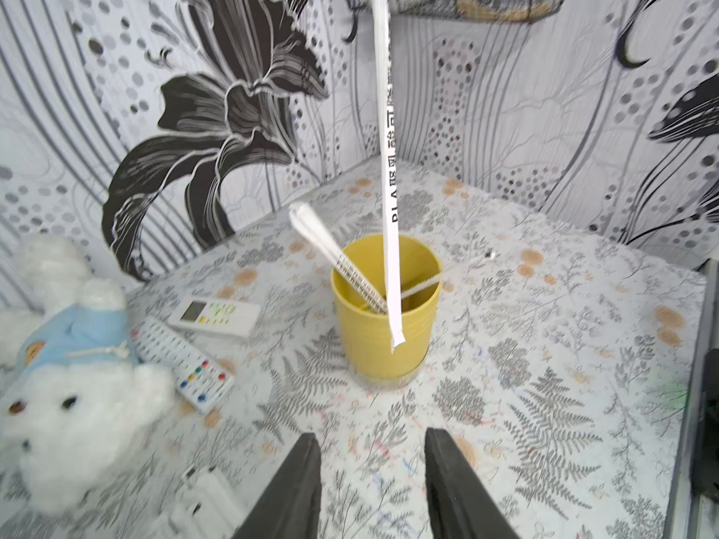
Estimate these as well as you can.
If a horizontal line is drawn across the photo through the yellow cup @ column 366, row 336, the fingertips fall below it.
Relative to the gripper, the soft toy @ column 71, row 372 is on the left.
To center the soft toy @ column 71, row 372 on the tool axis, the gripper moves 30 centimeters left and 14 centimeters down.
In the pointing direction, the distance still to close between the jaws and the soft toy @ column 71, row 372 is 17 centimeters.
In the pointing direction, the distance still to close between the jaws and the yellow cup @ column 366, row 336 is 18 centimeters.
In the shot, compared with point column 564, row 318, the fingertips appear lower.
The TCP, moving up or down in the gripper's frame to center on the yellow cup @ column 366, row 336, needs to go 10 centimeters down.
